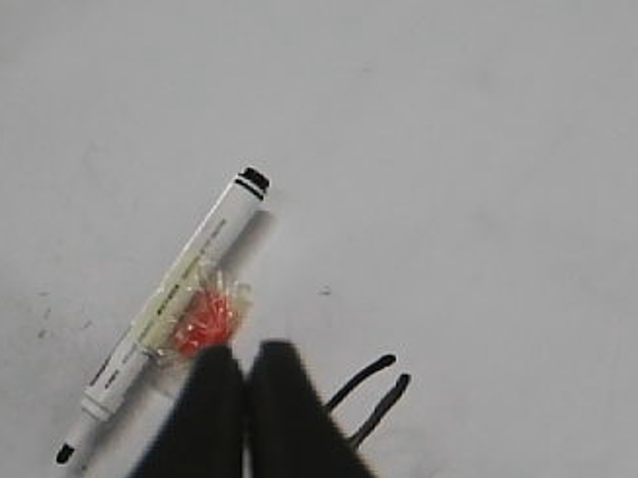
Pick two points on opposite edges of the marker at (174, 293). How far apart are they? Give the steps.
Actual size ≈ 14.0 cm
Endpoints: (57, 461), (259, 174)
Size in the image = √((259 - 57)² + (461 - 174)²) = 351 px
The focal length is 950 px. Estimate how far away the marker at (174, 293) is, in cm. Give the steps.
Depth = focal length · actual size / size in the image = 950 · 14.0 / 351 = 37.9 cm
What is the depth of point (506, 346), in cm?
32.0
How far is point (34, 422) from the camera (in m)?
0.408
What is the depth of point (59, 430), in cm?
39.8
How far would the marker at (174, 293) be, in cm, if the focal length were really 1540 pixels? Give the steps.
Depth = focal length · actual size / size in the image = 1540 · 14.0 / 351 = 61.4 cm
